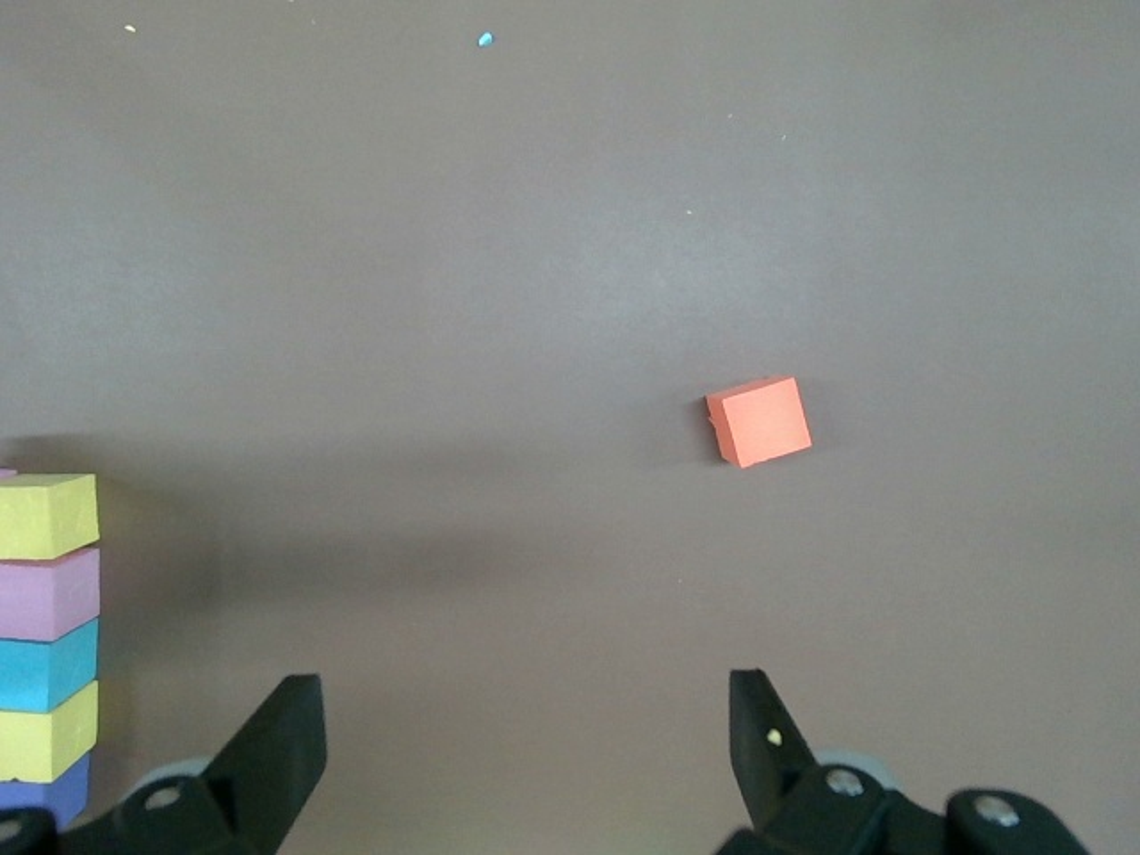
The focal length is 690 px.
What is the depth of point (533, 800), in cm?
65.2
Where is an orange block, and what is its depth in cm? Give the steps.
Pixel: (757, 419)
Edge pixels: (717, 434), (802, 408)
Size in the image = √((802 − 717)² + (434 − 408)²) = 89 px
Actual size ≈ 7.1 cm
Depth = focal length × actual size ÷ size in the image = 690 × 7.1 ÷ 89 = 55.0 cm
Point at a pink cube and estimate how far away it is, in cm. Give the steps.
Pixel: (48, 597)
Edge pixels: (49, 560), (49, 640)
Size in the image = 640 − 560 = 80 px
Actual size ≈ 6.7 cm
Depth = focal length × actual size ÷ size in the image = 690 × 6.7 ÷ 80 = 57.8 cm
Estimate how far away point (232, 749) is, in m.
0.127
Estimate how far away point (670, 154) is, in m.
0.582
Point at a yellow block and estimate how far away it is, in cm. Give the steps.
Pixel: (48, 515)
Edge pixels: (47, 477), (50, 559)
Size in the image = √((50 − 47)² + (559 − 477)²) = 82 px
Actual size ≈ 6.7 cm
Depth = focal length × actual size ÷ size in the image = 690 × 6.7 ÷ 82 = 56.4 cm
